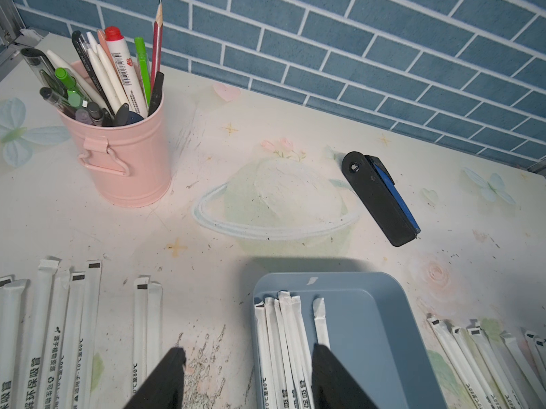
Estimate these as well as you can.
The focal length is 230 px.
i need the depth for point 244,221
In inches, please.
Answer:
12.2
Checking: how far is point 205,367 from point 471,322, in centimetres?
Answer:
37.1
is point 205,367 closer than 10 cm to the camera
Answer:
No
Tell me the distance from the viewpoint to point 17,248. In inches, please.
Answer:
8.1
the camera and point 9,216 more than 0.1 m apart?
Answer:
Yes
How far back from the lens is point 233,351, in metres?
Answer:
0.228
